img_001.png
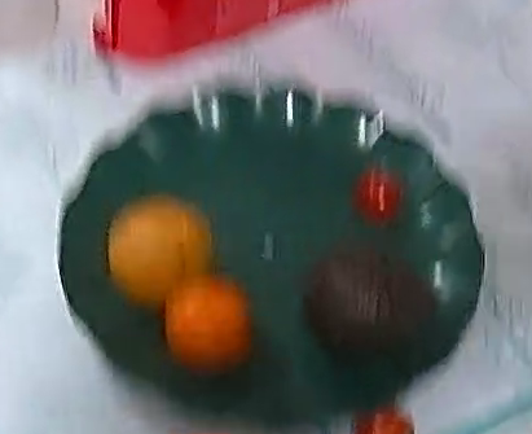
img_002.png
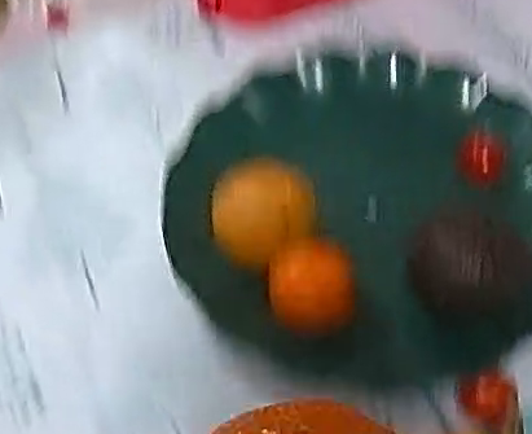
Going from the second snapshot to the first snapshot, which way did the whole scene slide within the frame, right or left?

Left.

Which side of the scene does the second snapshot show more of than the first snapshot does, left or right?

Left.

